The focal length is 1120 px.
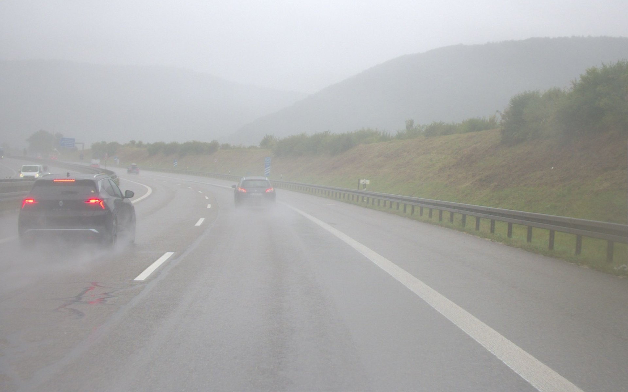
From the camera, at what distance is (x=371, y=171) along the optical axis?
61.4 metres

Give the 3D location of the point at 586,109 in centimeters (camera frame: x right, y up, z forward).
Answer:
(1193, 358, 4868)

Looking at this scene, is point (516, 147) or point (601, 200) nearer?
point (601, 200)

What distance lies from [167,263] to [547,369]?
11.2 meters

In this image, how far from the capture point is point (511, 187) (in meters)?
48.9

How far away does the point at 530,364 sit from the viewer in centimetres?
922

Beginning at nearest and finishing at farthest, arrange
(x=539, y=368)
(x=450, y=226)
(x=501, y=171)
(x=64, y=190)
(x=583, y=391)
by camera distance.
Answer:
(x=583, y=391), (x=539, y=368), (x=64, y=190), (x=450, y=226), (x=501, y=171)

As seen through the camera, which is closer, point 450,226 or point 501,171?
point 450,226

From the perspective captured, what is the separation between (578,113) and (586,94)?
1.33 m

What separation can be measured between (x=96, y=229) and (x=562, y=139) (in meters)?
37.4

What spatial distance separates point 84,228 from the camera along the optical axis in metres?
20.1

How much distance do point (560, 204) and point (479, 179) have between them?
18.8m

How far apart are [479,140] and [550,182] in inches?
1224

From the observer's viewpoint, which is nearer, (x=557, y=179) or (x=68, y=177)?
(x=68, y=177)

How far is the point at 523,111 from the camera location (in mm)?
61837

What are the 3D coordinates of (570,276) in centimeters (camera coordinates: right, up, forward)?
(393, -127, 1703)

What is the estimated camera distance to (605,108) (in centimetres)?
4802

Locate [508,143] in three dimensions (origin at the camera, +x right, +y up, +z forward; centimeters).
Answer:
(1139, 277, 6497)

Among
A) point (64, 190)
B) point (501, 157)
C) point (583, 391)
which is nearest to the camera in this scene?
point (583, 391)

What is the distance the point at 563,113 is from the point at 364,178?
13.9 meters

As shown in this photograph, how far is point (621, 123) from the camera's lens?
46321 millimetres

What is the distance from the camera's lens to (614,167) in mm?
38830

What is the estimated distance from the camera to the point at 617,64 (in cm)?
4779
